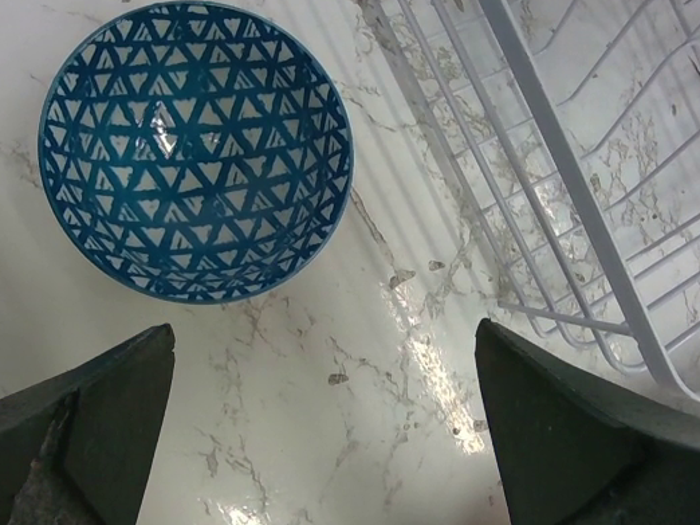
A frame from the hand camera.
Check whether the width of the blue-and-white patterned bowl at 197,149 is under 7 cm. -> No
Looking at this photo, is the rack at 562,149 or the blue-and-white patterned bowl at 197,149 farther from where the picture was taken? -> The blue-and-white patterned bowl
Could you work out the distance between the blue-and-white patterned bowl at 197,149 and the rack at 562,149 (centimetres)? No need to be exact. -> 16 cm
